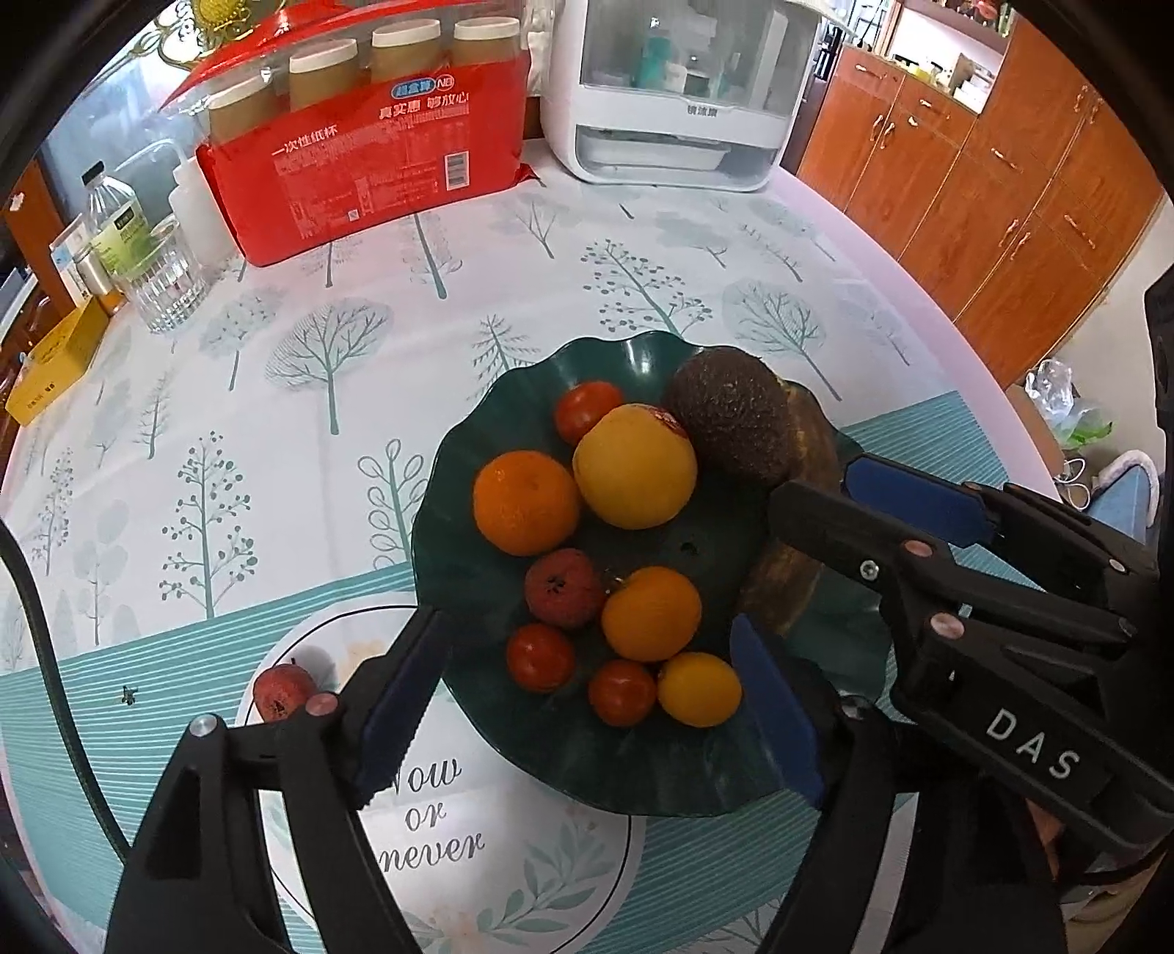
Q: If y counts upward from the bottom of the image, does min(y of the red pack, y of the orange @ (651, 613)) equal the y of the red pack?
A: no
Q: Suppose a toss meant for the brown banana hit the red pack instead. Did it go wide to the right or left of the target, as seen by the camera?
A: left
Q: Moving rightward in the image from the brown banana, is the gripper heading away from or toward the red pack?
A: away from
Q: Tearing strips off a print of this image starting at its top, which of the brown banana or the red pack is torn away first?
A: the red pack
